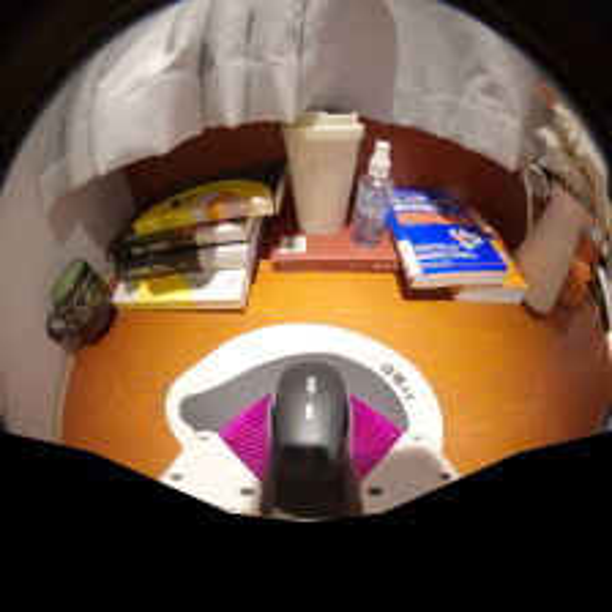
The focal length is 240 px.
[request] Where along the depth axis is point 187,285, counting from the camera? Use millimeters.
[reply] 263
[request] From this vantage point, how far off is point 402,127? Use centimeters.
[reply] 27.2
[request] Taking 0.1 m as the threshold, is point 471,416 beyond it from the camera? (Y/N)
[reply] Y.
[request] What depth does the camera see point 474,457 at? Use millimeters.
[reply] 152
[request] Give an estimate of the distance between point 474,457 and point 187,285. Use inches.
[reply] 14.8
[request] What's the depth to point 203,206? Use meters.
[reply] 0.250
